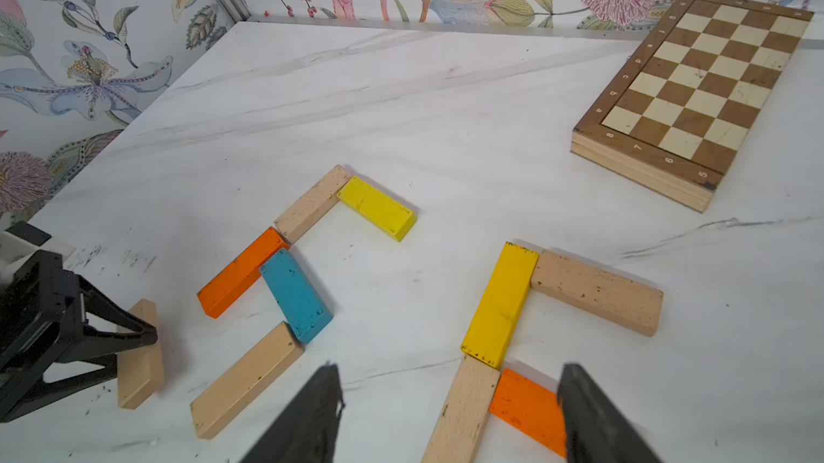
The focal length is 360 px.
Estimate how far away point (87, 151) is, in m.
0.603
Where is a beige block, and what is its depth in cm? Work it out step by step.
Position in the image: (619, 299)
Edge pixels: (590, 312), (607, 271)
Size in pixels = sqrt((607 - 590)^2 + (312 - 271)^2) = 44 px
Actual size ≈ 3.2 cm
Depth = focal length * actual size / size in pixels = 360 * 3.2 / 44 = 26.2 cm
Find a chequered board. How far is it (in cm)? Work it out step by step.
Position in the image: (684, 98)
Edge pixels: (642, 43), (760, 109)
Size in pixels = sqrt((760 - 642)^2 + (109 - 43)^2) = 135 px
Actual size ≈ 12.3 cm
Depth = focal length * actual size / size in pixels = 360 * 12.3 / 135 = 32.8 cm
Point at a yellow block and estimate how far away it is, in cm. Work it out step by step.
Position in the image: (496, 317)
Edge pixels: (479, 360), (522, 247)
Size in pixels = sqrt((522 - 479)^2 + (360 - 247)^2) = 121 px
Actual size ≈ 8.9 cm
Depth = focal length * actual size / size in pixels = 360 * 8.9 / 121 = 26.5 cm
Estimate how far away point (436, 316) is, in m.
0.304
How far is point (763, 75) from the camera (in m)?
0.328
